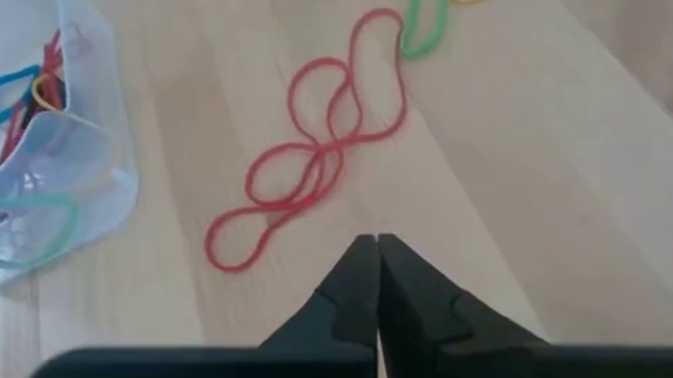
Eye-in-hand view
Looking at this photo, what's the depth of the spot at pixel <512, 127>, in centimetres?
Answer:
It's about 21.3 centimetres away.
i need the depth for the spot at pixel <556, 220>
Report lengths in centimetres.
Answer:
It's about 19.0 centimetres away.
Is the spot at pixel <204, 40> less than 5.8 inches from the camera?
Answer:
nope
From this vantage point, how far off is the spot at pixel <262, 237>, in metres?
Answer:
Close to 0.224 metres.
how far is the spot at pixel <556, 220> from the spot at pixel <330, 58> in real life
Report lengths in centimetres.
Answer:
Just about 15.0 centimetres.
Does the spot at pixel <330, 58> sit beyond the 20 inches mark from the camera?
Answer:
nope
